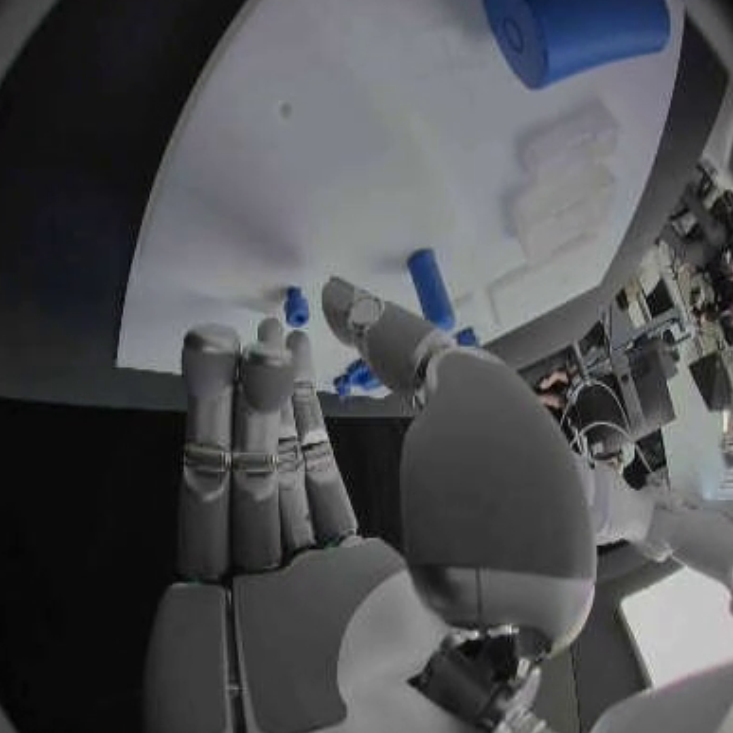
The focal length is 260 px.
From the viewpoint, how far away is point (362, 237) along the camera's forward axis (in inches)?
5.28

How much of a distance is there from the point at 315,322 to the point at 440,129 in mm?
135

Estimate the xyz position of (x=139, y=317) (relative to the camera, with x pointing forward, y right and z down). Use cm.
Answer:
(11.7, -13.7, -2.7)

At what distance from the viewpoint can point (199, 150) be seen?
0.228 ft

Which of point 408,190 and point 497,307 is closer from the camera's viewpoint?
point 408,190

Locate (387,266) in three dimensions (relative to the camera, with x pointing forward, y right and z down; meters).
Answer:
(0.159, 0.013, -0.052)

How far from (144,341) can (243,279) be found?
8.8 cm

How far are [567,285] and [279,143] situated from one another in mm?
313

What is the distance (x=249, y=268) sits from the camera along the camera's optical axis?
0.413ft

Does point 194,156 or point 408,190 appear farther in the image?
point 408,190

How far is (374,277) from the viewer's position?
166 millimetres

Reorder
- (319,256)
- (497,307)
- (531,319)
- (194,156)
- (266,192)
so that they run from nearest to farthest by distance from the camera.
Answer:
(194,156), (266,192), (319,256), (497,307), (531,319)

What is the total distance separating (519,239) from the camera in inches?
6.25

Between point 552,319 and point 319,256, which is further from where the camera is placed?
point 552,319

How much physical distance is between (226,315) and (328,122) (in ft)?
0.376

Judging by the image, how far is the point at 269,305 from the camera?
159mm

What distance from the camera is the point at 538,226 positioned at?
149 mm

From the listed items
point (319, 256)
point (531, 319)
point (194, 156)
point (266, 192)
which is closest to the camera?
point (194, 156)

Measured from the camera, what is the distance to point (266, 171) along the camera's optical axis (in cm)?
8.7

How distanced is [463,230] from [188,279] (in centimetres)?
15.9

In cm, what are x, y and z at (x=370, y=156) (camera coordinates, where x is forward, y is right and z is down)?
(9.5, 0.2, -7.1)

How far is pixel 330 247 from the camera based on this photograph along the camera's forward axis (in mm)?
134

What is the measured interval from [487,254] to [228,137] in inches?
6.61
